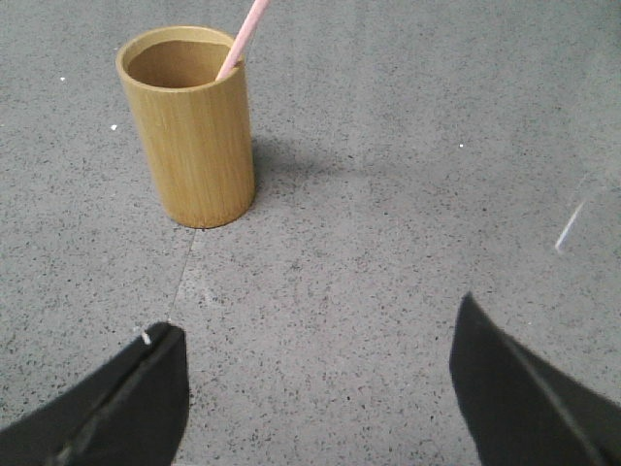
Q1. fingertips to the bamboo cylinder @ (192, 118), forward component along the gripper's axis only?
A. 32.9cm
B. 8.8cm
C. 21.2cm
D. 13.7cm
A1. C. 21.2cm

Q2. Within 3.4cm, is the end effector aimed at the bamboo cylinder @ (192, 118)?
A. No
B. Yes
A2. A. No

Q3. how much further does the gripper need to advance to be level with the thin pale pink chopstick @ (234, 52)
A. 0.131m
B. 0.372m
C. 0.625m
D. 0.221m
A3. D. 0.221m

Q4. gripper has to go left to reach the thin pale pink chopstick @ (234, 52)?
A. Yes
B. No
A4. A. Yes

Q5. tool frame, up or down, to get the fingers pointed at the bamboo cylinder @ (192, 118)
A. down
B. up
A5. B. up

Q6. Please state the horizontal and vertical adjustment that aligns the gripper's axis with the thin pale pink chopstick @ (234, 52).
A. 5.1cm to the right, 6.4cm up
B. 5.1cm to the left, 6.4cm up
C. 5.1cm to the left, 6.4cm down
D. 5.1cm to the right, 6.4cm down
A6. B. 5.1cm to the left, 6.4cm up

